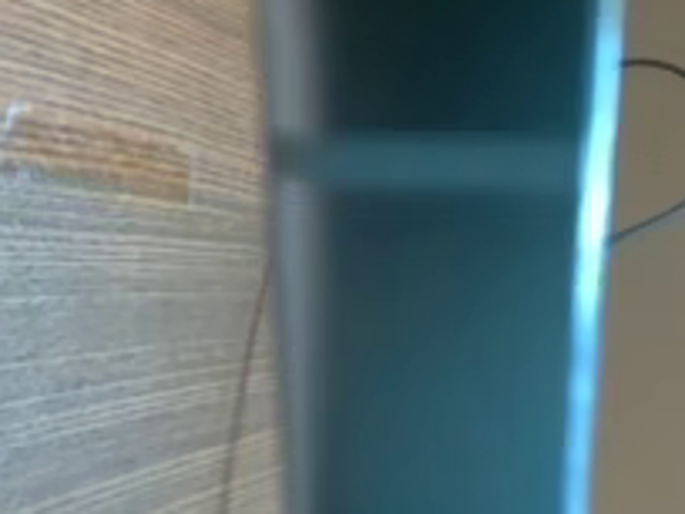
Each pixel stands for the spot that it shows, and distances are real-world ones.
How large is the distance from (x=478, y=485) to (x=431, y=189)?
0.015 m

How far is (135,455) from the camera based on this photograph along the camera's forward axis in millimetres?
309

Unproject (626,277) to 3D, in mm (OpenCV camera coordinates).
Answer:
(263, 18, 987)

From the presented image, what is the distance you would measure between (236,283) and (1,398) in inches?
4.79

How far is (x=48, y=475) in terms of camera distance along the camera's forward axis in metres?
0.271

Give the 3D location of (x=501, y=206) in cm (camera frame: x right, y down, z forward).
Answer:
(0.7, -0.2, 5.0)

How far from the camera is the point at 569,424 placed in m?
0.053

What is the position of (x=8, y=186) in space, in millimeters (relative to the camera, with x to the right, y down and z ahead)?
(-75, -16, 257)

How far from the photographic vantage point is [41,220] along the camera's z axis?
0.877 feet

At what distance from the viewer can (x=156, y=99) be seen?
317mm

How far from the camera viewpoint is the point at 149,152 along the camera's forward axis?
313 mm

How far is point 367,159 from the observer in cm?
4.9

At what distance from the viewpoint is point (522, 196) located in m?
0.049

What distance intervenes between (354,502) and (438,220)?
1.6 centimetres

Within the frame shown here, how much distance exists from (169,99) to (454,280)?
0.925ft

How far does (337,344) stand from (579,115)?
0.016 metres

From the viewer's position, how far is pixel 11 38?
256 millimetres
